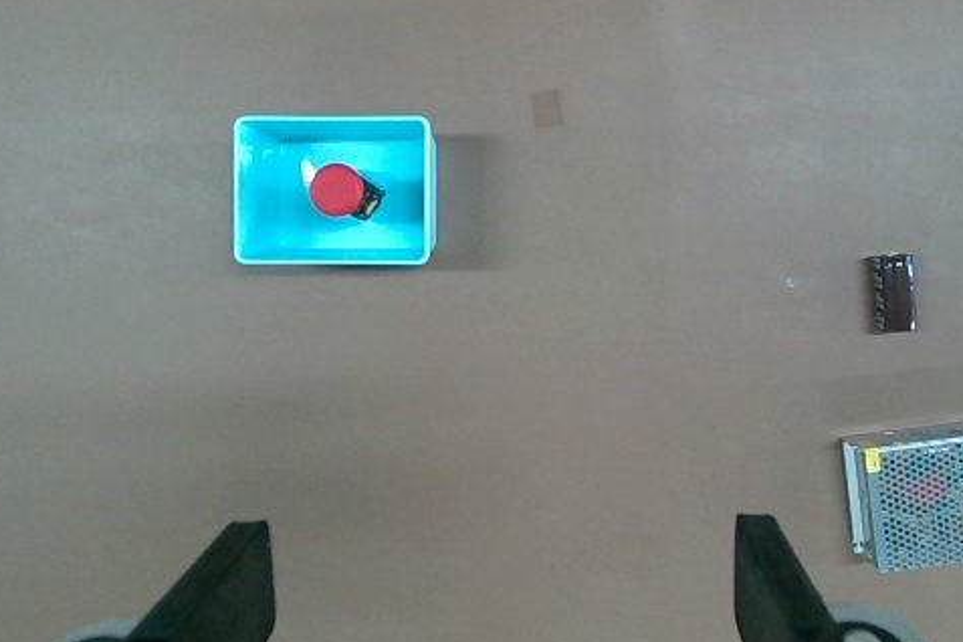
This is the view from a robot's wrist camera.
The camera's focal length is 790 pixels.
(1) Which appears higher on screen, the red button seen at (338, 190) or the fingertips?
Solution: the red button seen at (338, 190)
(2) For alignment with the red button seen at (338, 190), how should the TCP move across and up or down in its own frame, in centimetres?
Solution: 14.7 to the left, 6.3 up
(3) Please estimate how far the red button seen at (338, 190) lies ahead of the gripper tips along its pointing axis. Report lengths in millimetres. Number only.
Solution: 401
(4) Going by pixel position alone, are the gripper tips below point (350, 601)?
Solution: no
